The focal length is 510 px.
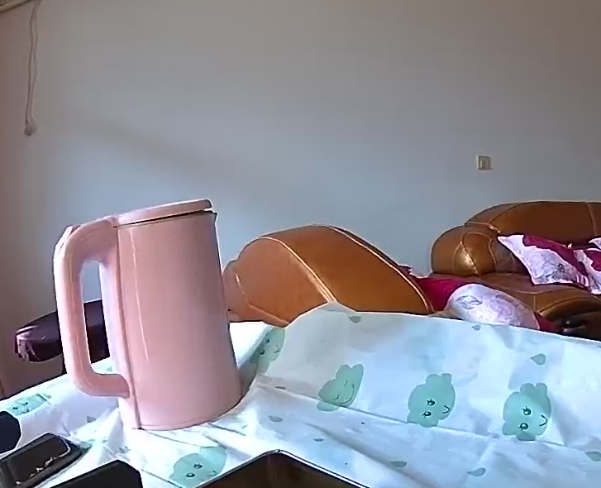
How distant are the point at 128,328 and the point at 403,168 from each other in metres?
2.519

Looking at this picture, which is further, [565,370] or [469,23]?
[469,23]

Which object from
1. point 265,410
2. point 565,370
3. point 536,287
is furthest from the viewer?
point 536,287

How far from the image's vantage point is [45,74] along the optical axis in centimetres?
220.8

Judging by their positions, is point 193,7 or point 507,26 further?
point 507,26

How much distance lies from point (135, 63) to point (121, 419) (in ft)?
7.404

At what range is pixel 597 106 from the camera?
3.252 metres

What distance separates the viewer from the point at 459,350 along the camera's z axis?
47.3 centimetres

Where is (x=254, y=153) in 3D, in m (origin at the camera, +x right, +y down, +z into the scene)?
(-0.246, -0.467, 2.581)

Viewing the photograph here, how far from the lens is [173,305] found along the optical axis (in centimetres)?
48.1

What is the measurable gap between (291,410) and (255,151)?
2219mm

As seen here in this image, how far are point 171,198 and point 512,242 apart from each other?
177.2 centimetres

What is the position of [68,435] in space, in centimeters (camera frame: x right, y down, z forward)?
(-26.0, 18.4, 48.0)

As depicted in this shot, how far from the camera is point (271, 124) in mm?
2599

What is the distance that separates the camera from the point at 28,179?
2218 millimetres

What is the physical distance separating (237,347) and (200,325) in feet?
0.471

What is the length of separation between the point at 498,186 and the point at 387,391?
9.342ft

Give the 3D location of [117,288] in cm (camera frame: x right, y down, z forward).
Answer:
(-17.9, 3.4, 47.2)

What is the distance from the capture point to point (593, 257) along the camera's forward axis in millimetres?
2538

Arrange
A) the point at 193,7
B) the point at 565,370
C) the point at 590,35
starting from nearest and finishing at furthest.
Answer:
the point at 565,370 → the point at 193,7 → the point at 590,35

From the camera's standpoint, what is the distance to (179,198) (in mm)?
2476

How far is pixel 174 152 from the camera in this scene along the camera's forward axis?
2457mm
